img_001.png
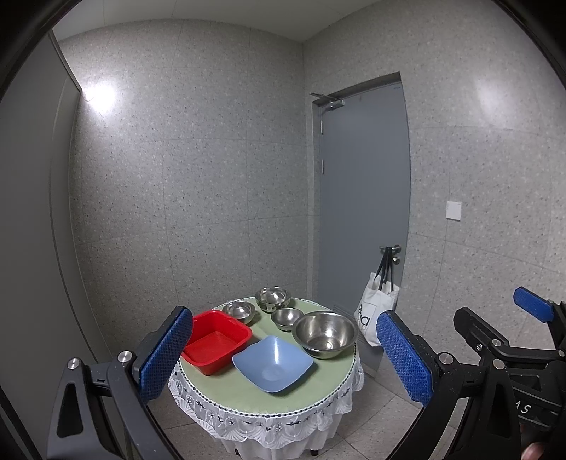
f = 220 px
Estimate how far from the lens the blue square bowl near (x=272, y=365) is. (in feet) 2 ft.
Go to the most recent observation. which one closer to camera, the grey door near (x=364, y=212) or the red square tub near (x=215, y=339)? The red square tub.
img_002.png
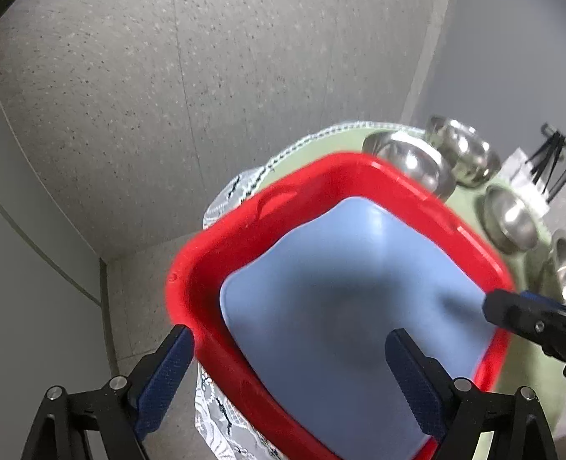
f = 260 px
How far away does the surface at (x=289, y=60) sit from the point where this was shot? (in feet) 3 ft.
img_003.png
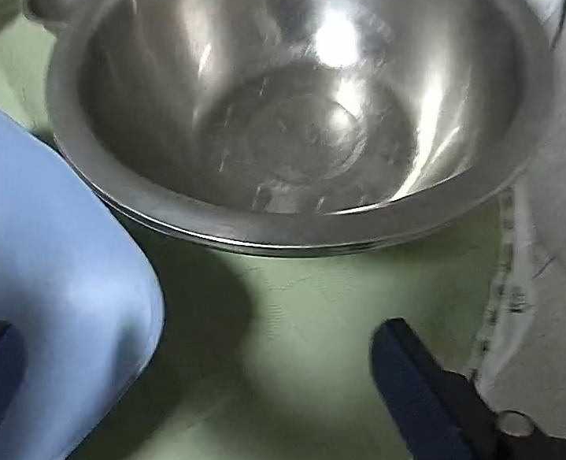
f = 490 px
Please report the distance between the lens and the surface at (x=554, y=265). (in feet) 4 ft.
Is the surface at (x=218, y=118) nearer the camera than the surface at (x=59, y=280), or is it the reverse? The surface at (x=59, y=280).
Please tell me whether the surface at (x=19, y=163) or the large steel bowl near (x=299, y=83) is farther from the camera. The large steel bowl near (x=299, y=83).
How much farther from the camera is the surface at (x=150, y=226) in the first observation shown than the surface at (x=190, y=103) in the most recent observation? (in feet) 4 ft.
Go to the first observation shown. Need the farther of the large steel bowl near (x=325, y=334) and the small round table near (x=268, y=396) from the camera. The large steel bowl.
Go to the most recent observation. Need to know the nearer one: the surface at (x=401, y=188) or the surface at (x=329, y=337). The surface at (x=329, y=337).
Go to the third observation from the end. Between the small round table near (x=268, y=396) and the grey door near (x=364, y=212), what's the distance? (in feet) 5 ft.
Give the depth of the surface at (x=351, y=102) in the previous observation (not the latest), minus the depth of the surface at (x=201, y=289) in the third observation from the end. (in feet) -2 ft.
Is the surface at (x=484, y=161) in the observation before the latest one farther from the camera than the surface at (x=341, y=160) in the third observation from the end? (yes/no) No.
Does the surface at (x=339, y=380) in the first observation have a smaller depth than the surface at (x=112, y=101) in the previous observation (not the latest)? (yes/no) Yes.
